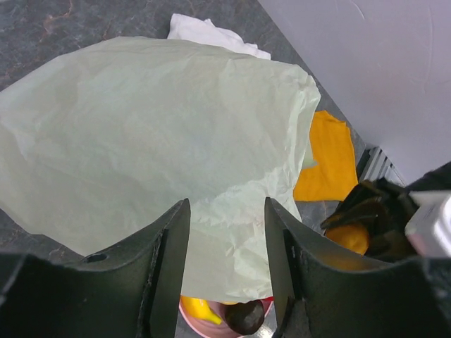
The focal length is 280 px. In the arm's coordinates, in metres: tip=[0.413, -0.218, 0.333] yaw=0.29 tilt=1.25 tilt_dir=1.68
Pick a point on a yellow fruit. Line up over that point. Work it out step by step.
Yellow fruit: pixel (198, 309)
Going straight down, the gripper lands at: (129, 241)
Gap right in the picture: about 0.108 m
Gap up in the picture: about -0.097 m
Picture right, in the arm's axes = (cos(yaw), sin(yaw)) = (cos(0.29), sin(0.29)) = (0.958, 0.286)
Picture up, in the arm's axes = (-sin(yaw), cos(yaw)) = (-0.286, 0.958)
Move = gap right * picture right + gap up * picture up = 0.108 * (0.958, 0.286) + (-0.097) * (-0.286, 0.958) = (0.131, -0.062) m
Goal = tip + move = (0.413, -0.218) + (0.131, -0.062) = (0.544, -0.280) m
Length of the move = sqrt(0.131^2 + (-0.062)^2) = 0.145 m
Lined up before the move (within 0.02 m)? 0.145 >= 0.02, so no
